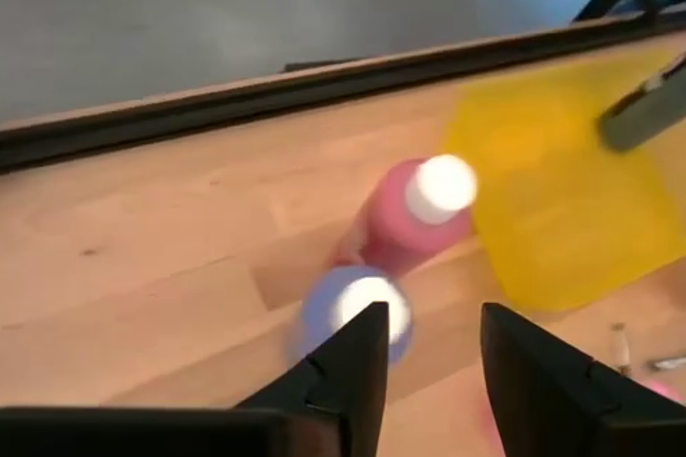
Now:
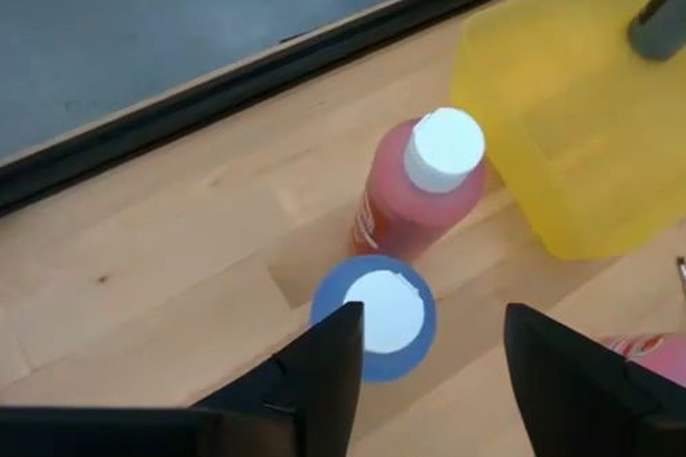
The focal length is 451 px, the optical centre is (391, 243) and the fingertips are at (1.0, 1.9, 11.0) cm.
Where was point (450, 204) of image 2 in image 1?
[438, 235]
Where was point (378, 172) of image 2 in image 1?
[379, 198]
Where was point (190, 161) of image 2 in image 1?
[193, 159]
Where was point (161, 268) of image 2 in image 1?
[148, 252]
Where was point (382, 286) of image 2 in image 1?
[375, 291]
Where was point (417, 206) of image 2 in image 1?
[409, 232]
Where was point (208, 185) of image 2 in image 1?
[209, 183]
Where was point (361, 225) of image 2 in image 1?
[347, 243]
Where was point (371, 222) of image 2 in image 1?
[363, 240]
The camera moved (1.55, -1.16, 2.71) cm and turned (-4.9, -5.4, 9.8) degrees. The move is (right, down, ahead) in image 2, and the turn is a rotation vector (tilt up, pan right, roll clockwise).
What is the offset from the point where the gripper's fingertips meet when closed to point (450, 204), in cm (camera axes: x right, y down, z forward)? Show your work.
Same point in image 1: (438, 235)
Lens distortion: small
With the camera's turn undone = (438, 235) rotated by (4.9, 5.4, -9.8) degrees = (476, 184)
Parallax in x = 476 - 450 = 26 px
Pixels from centre = 476 - 391 = 85 px
Depth = (focal length * move right - pixels from centre * move ahead) / parallax = (451 * 1.55 - 85 * 2.71) / 26 = (699.05 - 230.35) / 26 = 468.7 / 26 = 18.0 cm
Right of the camera = (x - centre x) * depth / focal length = (450 - 391) * 18.0 / 451 = 2.4 cm
Down from the camera = (y - centre y) * depth / focal length = (204 - 243) * 18.0 / 451 = -1.6 cm
Offset = (right, down, depth) - fingertips = (2.4, -1.6, 18.0) - (1.0, 1.9, 11.0) = (1.4, -3.5, 7.0) cm
Is that point where the fingertips would close? no
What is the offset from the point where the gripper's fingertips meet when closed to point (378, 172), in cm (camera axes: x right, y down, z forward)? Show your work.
Same point in image 1: (379, 198)
Lens distortion: small
With the camera's turn undone = (379, 198) rotated by (4.9, 5.4, -9.8) degrees = (411, 158)
Parallax in x = 411 - 378 = 33 px
Pixels from centre = 411 - 391 = 20 px
Depth = (focal length * move right - pixels from centre * move ahead) / parallax = (451 * 1.55 - 20 * 2.71) / 33 = (699.05 - 54.2) / 33 = 644.85 / 33 = 19.5 cm
Right of the camera = (x - centre x) * depth / focal length = (378 - 391) * 19.5 / 451 = -0.6 cm
Down from the camera = (y - centre y) * depth / focal length = (172 - 243) * 19.5 / 451 = -3.1 cm
Offset = (right, down, depth) - fingertips = (-0.6, -3.1, 19.5) - (1.0, 1.9, 11.0) = (-1.6, -5.0, 8.5) cm
Is that point where the fingertips would close? no
